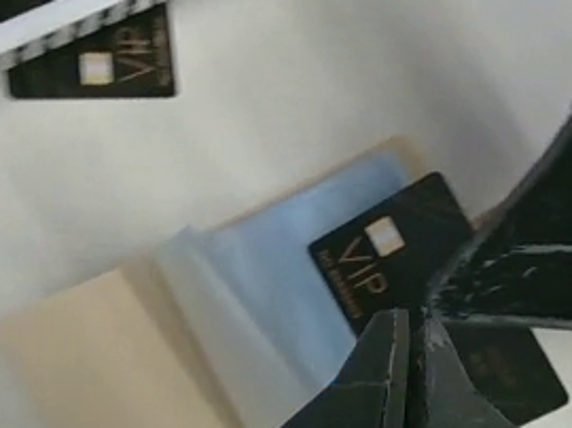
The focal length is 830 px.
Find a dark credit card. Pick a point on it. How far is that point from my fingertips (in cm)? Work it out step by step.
Where the fingertips would meet: at (405, 341), depth: about 14.9 cm
Dark credit card: at (123, 62), depth: about 27.7 cm
Forward = object depth - fingertip depth = 27.7 - 14.9 = 12.8 cm
Right of the fingertips: about -9.4 cm
Down from the fingertips: about -7.7 cm
Total distance = sqrt(forward^2 + right^2 + down^2) = sqrt(12.8^2 + (-9.4)^2 + (-7.7)^2) = 17.6 cm
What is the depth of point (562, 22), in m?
0.345
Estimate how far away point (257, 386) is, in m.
0.265
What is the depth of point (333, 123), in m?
0.298
